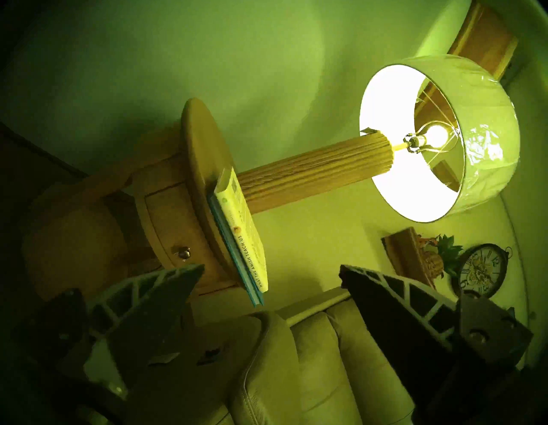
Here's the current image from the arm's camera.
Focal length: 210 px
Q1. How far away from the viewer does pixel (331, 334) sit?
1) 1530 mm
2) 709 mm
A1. 2) 709 mm

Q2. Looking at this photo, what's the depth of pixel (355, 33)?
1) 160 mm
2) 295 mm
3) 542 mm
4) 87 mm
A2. 3) 542 mm

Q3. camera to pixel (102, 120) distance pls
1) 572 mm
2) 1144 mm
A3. 1) 572 mm

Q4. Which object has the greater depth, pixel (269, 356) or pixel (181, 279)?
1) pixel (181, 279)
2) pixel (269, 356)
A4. 2) pixel (269, 356)

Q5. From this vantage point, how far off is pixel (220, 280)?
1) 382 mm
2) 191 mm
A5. 1) 382 mm

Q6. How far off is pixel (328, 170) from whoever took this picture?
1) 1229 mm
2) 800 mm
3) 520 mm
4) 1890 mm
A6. 3) 520 mm

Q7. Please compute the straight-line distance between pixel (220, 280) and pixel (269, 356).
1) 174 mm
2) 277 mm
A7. 1) 174 mm

